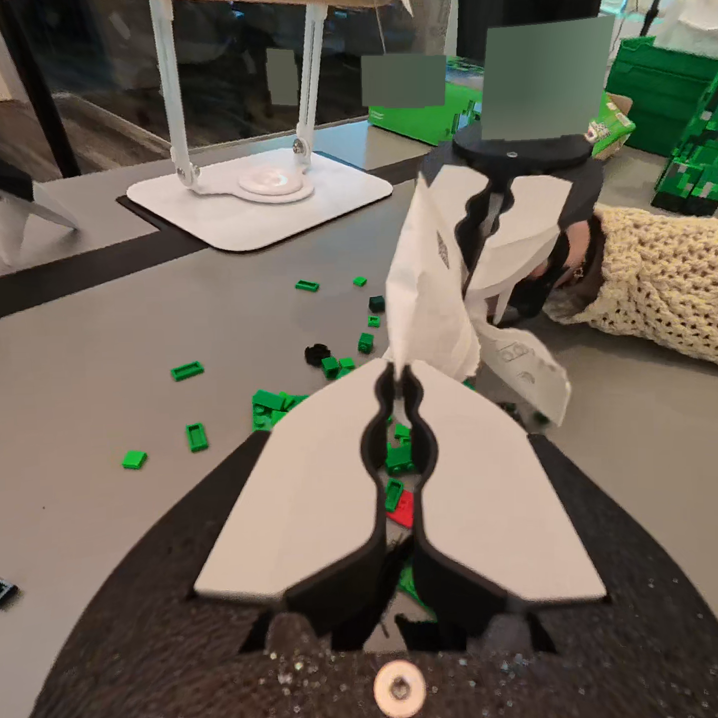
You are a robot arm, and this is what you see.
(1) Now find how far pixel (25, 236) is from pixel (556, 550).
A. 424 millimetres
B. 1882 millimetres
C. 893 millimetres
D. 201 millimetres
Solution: A
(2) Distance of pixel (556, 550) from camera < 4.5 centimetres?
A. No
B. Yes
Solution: A
